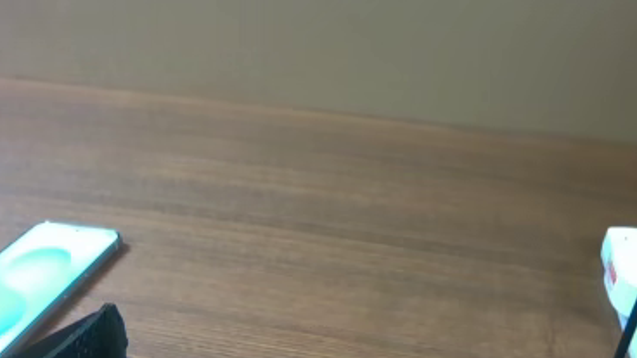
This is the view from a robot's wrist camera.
I need to know which is nearer the camera, the spot at [279, 109] or the spot at [345, 161]. the spot at [345, 161]
I need to know which is nearer the camera, the spot at [622, 42] or the spot at [307, 85]. the spot at [622, 42]
Let me know the depth of the spot at [400, 80]. about 610 mm
Estimate how far from the lens the spot at [38, 37] is. about 699 mm
Estimate depth: the spot at [281, 56]. about 632 mm
How far is the spot at [345, 161] to the spot at [307, 85]? about 138 mm
